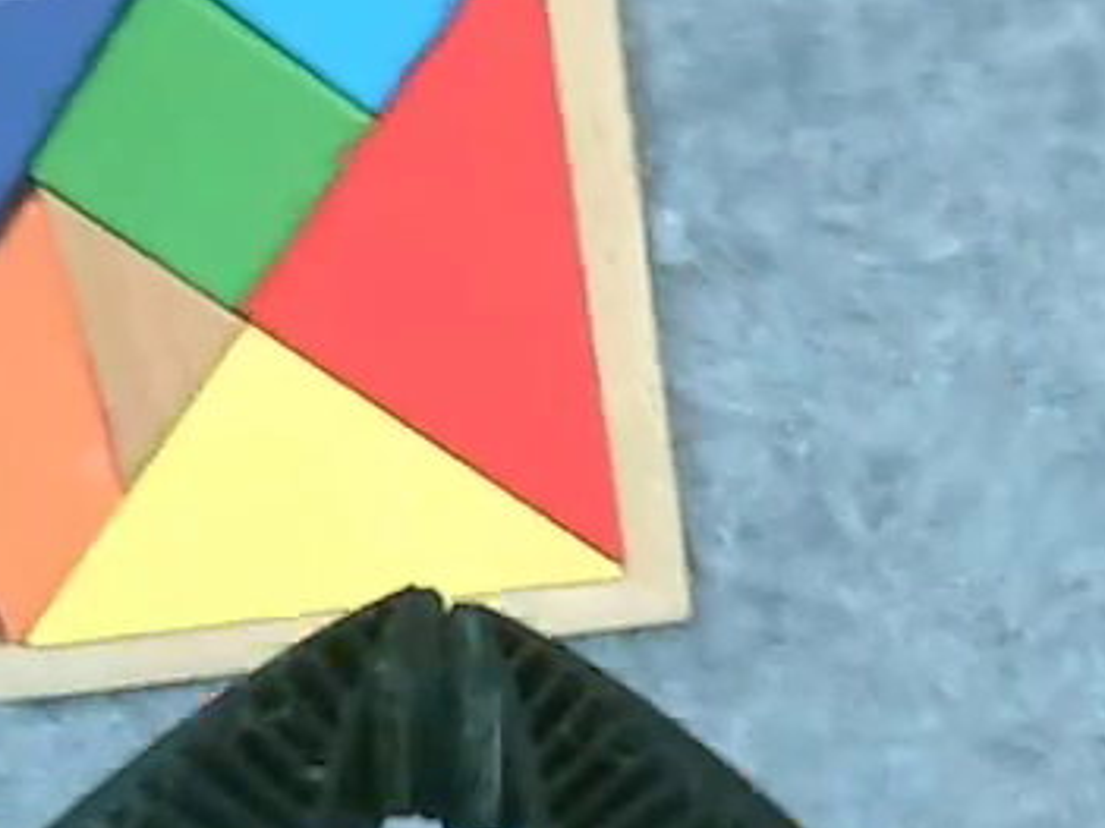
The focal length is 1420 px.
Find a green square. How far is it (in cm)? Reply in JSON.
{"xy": [203, 133], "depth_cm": 19.3}
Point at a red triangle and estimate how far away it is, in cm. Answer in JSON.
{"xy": [454, 256], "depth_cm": 19.9}
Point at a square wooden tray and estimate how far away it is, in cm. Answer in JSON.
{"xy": [628, 177], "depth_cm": 19.5}
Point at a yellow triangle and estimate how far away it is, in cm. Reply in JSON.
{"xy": [284, 508], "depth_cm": 21.4}
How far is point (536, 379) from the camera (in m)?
0.205
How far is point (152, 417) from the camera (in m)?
0.210
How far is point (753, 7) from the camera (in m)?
0.193
